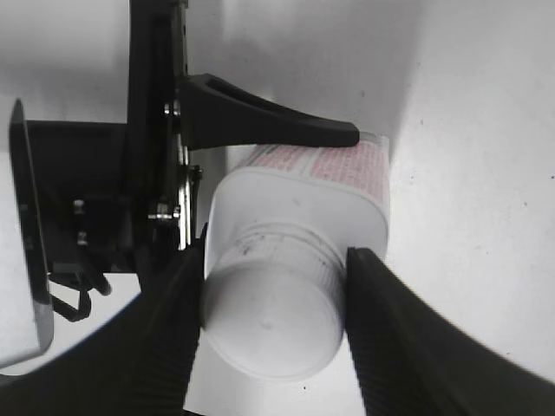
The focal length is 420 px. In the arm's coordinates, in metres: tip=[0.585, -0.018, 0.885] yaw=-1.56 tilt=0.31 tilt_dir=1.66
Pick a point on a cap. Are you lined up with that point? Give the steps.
Cap: at (270, 323)
Spot straight below the gripper: (275, 281)
Error right in the image ≈ 0.003 m
Error up in the image ≈ 0.000 m
Image right, in the arm's axes = (cos(yaw), sin(yaw)) = (cos(-1.56), sin(-1.56)) = (0.011, -1.000)
Image up, in the arm's axes = (-sin(yaw), cos(yaw)) = (1.000, 0.011)
Move = error right × image right + error up × image up = 0.003 × (0.011, -1.000) + 0.000 × (1.000, 0.011) = (0.000, -0.003) m
Goal = tip + move = (0.585, -0.018) + (0.000, -0.003) = (0.585, -0.021) m
Distance to move = √(0.000² + (-0.003)²) = 0.003 m
Lined up (within 0.02 m)? 0.003 < 0.02, so yes
